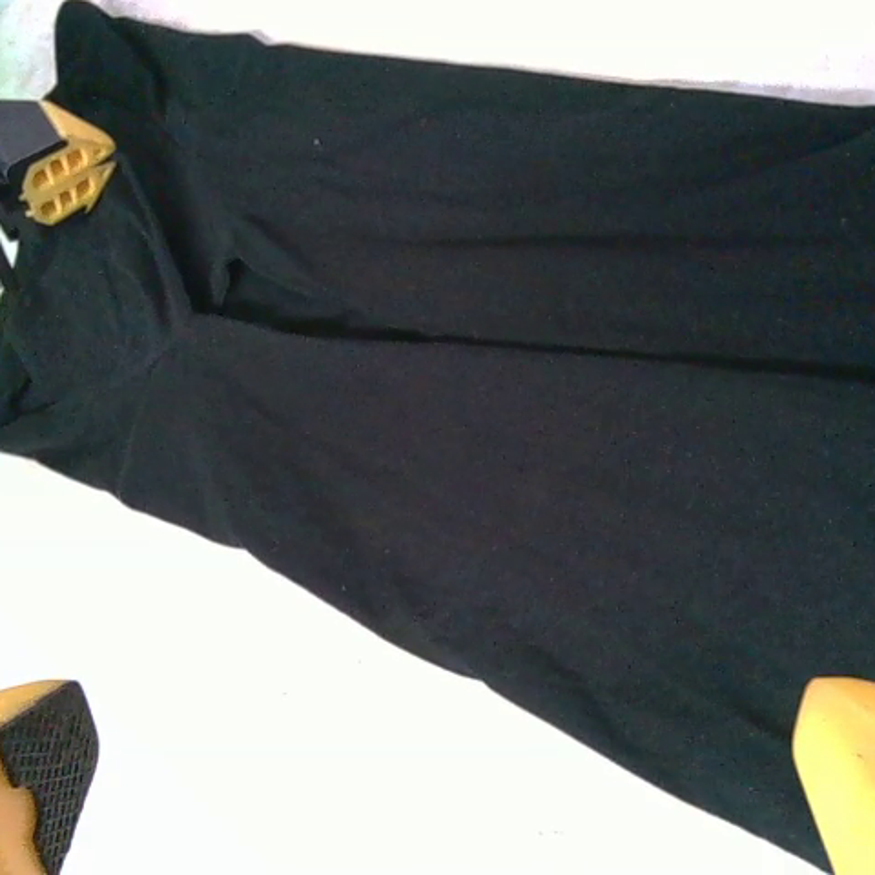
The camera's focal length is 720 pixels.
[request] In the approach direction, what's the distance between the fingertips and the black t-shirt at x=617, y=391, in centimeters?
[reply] Approximately 17.1 cm
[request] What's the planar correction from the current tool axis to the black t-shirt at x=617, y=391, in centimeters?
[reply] Right by 6.3 cm, down by 2.2 cm
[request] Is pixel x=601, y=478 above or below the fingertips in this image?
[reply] Above
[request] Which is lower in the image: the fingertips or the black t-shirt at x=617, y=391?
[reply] The fingertips
